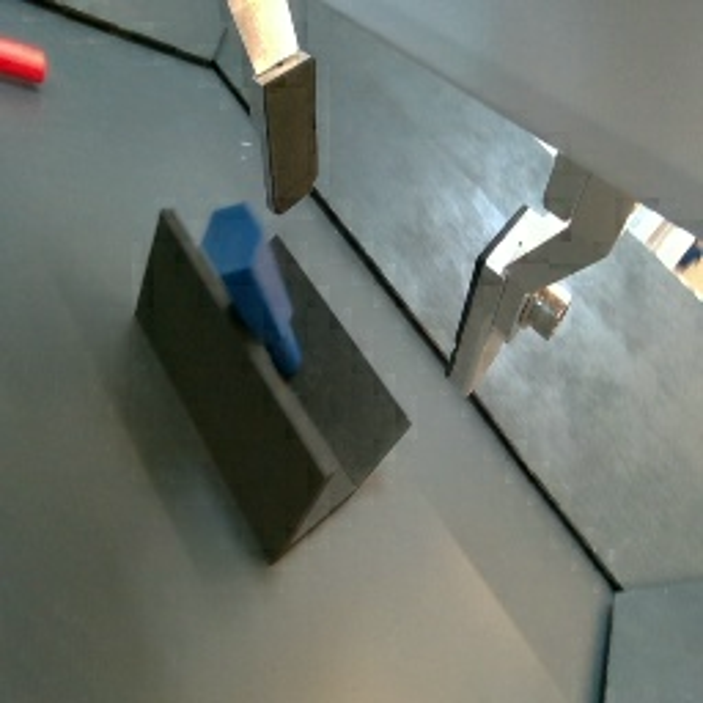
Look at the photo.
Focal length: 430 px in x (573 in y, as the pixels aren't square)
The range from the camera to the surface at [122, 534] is 16 centimeters.
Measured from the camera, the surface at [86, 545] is 15 centimeters away.
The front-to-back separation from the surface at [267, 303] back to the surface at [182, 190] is 14 centimeters.
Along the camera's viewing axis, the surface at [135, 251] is 25 centimeters out.
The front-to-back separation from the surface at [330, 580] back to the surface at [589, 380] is 17 centimeters.
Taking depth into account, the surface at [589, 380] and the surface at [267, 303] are 30 centimeters apart.
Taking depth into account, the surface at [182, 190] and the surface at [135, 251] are 8 centimeters apart.
